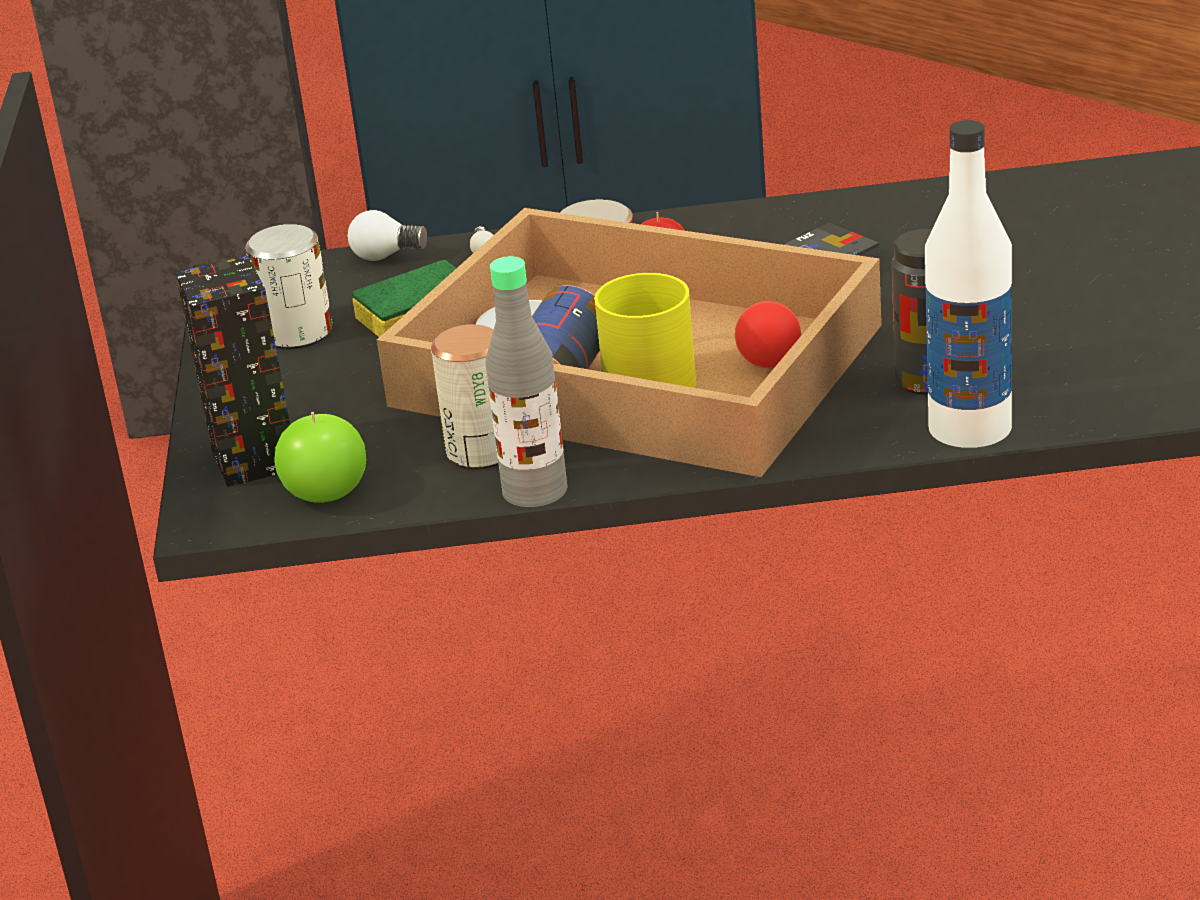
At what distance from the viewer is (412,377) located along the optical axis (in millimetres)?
2308

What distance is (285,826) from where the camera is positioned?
325.8 centimetres

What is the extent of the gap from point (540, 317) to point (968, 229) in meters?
0.44

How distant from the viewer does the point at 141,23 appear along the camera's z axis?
380.7 centimetres

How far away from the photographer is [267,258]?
2407mm

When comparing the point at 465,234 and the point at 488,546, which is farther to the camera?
the point at 488,546

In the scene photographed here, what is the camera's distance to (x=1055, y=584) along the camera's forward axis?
11.737 ft

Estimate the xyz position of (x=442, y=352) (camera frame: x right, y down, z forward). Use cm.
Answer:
(-14.3, -8.9, 217.3)

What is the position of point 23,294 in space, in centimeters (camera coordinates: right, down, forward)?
(-56.9, -15.3, 235.8)

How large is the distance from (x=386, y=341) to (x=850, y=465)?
18.36 inches

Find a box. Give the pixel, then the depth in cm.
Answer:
(235, 366), 218.3 cm

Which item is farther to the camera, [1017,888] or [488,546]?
[488,546]

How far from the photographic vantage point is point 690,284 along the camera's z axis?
8.076 ft

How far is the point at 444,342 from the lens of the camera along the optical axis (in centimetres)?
218.8

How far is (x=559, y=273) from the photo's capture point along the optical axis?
2.53 m

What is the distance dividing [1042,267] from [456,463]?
0.67m

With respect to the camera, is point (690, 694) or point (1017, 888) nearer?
point (1017, 888)

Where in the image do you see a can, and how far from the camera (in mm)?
(465,395), 2182 mm

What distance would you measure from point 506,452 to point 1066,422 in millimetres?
519
